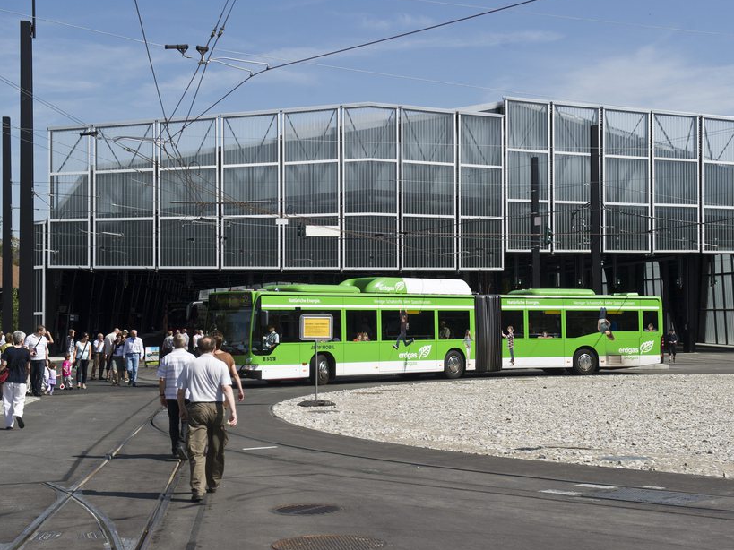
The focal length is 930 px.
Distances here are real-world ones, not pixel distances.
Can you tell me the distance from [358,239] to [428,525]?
41853 mm

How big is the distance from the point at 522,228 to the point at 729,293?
17.9m

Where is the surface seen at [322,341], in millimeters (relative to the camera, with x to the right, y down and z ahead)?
(-1378, 2055, 28726)

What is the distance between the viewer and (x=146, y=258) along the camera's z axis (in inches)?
1973

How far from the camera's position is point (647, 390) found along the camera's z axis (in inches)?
1029

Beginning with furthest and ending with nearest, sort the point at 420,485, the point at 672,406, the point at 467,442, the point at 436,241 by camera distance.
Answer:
the point at 436,241 > the point at 672,406 > the point at 467,442 > the point at 420,485

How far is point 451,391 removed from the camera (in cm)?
2578

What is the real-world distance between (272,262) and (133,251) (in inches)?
294

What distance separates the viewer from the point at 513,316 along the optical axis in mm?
33381

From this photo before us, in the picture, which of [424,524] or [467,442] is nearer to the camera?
[424,524]

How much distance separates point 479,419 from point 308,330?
841cm

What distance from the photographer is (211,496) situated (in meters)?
9.68

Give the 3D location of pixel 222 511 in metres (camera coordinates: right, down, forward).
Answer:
(-1.36, 2.24, 8.82)

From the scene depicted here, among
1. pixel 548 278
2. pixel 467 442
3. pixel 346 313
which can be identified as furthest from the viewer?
pixel 548 278

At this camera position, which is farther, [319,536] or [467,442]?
[467,442]

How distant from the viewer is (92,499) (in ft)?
31.4

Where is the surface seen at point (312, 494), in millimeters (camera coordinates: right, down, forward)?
(-574, 2302, 9802)

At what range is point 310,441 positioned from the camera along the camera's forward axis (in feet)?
49.0

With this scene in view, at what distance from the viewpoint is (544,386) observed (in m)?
27.9

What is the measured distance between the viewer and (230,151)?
164 feet

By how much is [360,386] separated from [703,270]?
3719cm

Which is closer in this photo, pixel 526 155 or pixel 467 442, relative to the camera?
pixel 467 442

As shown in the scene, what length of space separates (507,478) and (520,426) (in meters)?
6.15
